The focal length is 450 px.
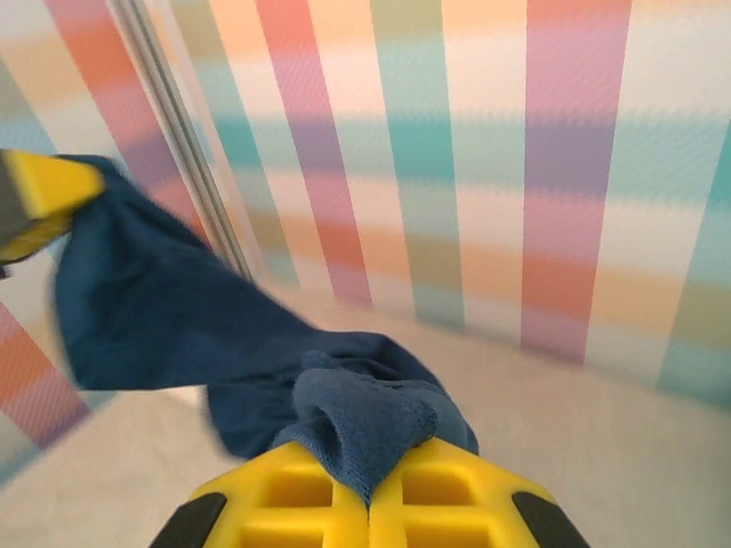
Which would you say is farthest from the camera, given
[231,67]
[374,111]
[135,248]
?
[231,67]

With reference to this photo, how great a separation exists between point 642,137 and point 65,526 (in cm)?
79.8

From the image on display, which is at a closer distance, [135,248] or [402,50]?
[135,248]

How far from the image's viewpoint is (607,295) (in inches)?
21.37

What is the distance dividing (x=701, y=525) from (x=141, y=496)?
0.635 metres

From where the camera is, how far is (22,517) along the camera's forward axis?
58.4cm

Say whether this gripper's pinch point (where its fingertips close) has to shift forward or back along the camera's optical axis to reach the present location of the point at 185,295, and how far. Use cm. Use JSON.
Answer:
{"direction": "forward", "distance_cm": 15.0}

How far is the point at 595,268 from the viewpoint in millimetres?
532

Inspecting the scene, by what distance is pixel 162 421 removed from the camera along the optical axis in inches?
26.49

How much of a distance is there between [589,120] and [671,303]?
23.1 cm

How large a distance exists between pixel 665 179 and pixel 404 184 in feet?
0.988

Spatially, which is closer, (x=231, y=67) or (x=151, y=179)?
(x=231, y=67)

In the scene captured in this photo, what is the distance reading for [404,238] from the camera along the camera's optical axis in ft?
2.211

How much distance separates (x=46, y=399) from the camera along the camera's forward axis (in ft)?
2.333

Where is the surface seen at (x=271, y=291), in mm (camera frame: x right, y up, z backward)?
(-179, -32, -906)

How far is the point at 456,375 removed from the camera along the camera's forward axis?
0.644 metres

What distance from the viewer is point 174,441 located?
0.641m

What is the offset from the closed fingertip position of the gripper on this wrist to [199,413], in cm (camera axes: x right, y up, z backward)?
(-24.4, -17.4, -58.1)

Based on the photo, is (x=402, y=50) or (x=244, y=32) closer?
(x=402, y=50)

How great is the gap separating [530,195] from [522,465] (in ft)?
1.033

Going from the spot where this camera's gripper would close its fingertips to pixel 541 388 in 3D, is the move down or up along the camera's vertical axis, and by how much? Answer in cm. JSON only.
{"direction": "down", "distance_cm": 11.6}

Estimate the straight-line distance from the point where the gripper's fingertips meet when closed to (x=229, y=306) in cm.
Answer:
16.6

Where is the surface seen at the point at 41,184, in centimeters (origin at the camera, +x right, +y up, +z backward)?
(-15.6, 4.5, -21.8)

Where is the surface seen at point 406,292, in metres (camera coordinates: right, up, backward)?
(0.075, -0.028, -0.740)

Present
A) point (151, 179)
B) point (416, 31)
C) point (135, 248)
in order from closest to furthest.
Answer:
point (135, 248), point (416, 31), point (151, 179)

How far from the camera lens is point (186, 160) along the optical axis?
32.43 inches

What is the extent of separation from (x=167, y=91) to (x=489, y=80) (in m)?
0.553
